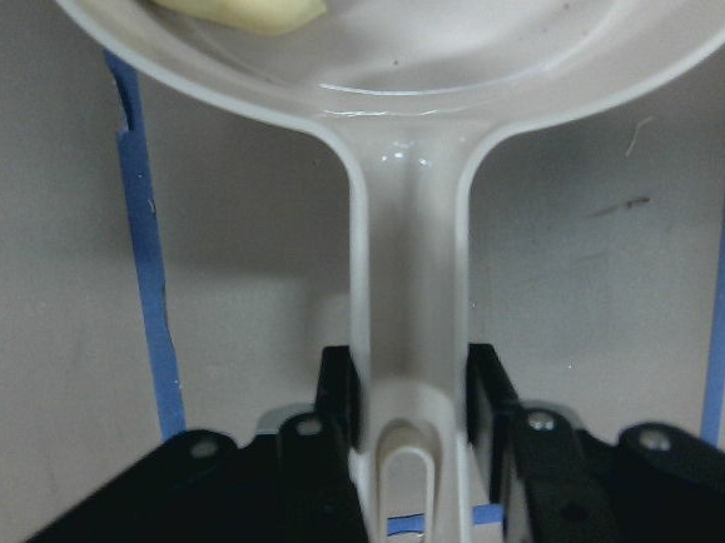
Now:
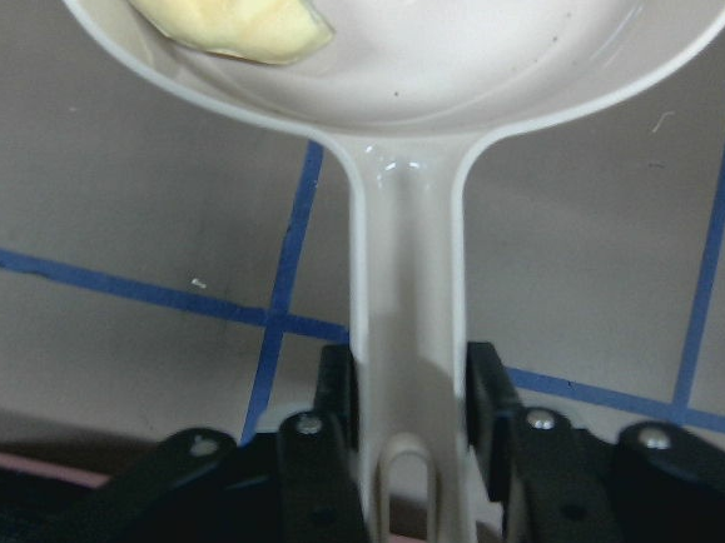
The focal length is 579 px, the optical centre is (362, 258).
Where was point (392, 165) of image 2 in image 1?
moved
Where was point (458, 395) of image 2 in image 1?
moved
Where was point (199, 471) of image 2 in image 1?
on the gripper
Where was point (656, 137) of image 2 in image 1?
[627, 117]
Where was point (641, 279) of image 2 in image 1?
[635, 337]
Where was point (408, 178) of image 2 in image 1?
moved
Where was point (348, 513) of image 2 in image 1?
on the gripper
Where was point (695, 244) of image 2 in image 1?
[702, 262]
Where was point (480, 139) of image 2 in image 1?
moved
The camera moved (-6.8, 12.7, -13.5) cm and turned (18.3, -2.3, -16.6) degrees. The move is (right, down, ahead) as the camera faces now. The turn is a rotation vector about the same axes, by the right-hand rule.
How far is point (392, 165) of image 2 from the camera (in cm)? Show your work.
Match in image 1: it moved, so can't triangulate
Estimated depth ≈ 15.0 cm
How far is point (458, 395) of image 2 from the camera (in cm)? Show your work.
Match in image 1: it moved, so can't triangulate
Estimated depth ≈ 14.0 cm
